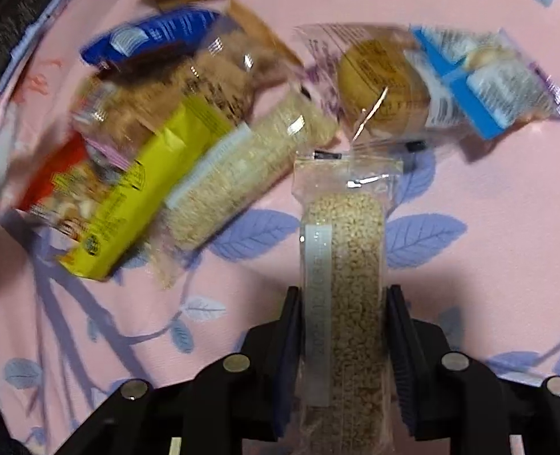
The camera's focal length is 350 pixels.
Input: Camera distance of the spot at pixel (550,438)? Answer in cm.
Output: 4.4 cm, roughly.
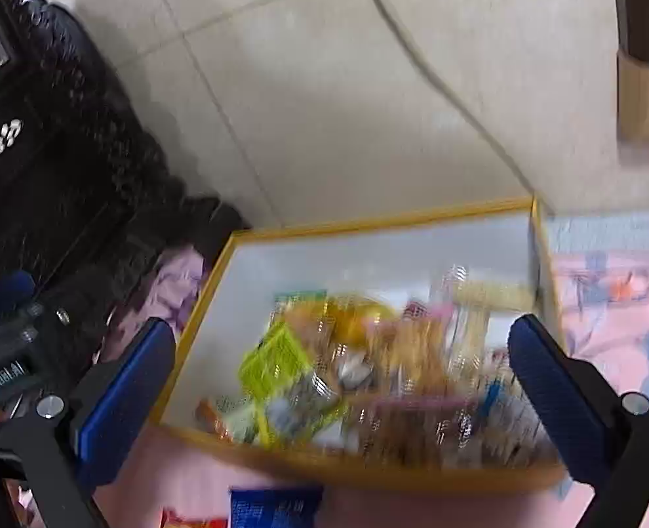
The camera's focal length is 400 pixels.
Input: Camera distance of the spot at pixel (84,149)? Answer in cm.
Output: 50.2 cm, roughly.
